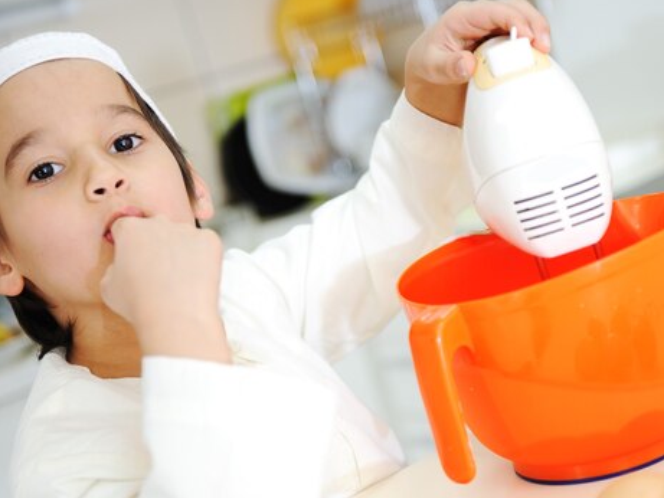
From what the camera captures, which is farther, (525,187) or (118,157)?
(118,157)

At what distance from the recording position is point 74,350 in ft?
2.89

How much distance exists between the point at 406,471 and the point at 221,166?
1.60m

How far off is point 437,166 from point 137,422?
0.38 metres

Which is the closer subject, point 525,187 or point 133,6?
point 525,187

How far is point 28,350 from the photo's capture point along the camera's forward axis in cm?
174

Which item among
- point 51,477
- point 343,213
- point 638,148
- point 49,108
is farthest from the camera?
point 638,148

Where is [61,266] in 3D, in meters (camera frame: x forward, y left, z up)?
(0.80, 0.22, -0.01)

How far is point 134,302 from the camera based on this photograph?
65 centimetres

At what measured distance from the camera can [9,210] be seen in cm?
82

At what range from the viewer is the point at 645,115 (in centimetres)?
200

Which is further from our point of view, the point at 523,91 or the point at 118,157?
the point at 118,157

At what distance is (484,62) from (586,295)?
0.20m

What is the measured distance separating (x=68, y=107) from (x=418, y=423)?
1.30 metres

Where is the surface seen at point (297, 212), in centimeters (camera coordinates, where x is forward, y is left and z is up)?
(214, 7, 8)

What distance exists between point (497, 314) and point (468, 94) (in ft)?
0.61

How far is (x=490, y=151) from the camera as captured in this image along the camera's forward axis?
65 centimetres

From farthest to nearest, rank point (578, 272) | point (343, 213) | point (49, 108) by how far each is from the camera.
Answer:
1. point (343, 213)
2. point (49, 108)
3. point (578, 272)

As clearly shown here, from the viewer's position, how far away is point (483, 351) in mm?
593

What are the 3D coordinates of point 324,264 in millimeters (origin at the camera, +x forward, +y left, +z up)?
(1021, 7, -16)

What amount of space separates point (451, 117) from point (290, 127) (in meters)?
1.34

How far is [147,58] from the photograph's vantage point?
2254 millimetres

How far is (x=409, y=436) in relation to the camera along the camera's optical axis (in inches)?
78.7
